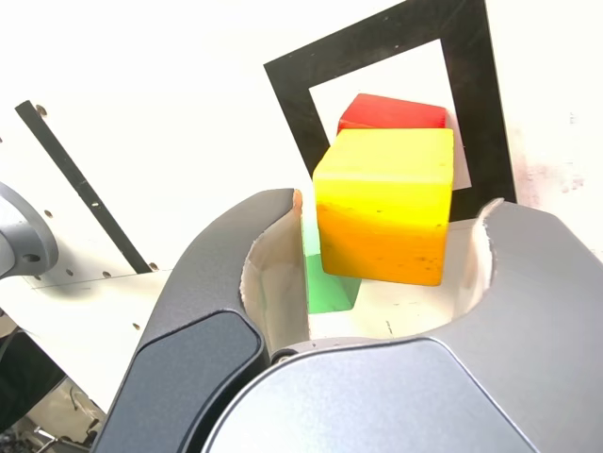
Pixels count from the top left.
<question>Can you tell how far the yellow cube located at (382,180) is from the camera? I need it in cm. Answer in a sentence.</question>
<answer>The distance from the camera to the yellow cube located at (382,180) is 10.3 centimetres.</answer>
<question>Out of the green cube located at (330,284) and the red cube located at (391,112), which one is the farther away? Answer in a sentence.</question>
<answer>Between the green cube located at (330,284) and the red cube located at (391,112), the one lying at greater depth is the green cube.</answer>
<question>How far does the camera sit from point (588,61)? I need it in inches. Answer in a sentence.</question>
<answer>The depth of point (588,61) is 5.5 inches.</answer>
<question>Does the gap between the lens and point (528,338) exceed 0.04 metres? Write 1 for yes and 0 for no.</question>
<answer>1</answer>
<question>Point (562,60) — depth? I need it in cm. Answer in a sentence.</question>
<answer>Point (562,60) has a depth from the camera of 14.1 centimetres.</answer>
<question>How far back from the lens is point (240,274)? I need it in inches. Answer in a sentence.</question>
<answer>From the lens, point (240,274) is about 3.3 inches away.</answer>
